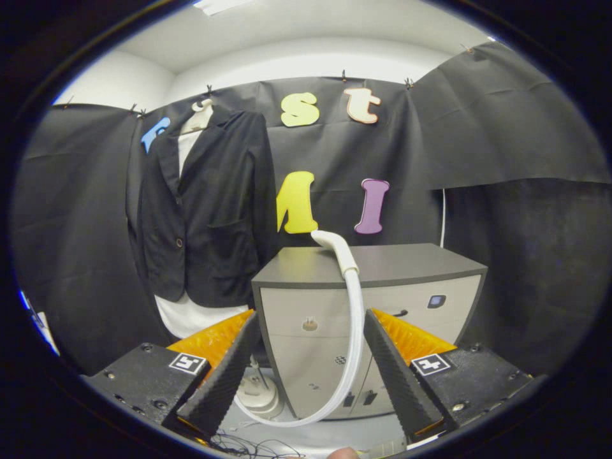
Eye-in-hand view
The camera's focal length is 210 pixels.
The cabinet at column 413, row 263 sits 46.3 cm from the camera.
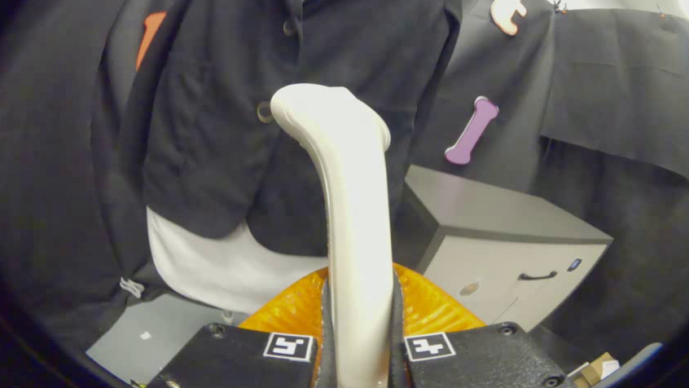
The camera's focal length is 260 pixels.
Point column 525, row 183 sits 98.3 cm from the camera.
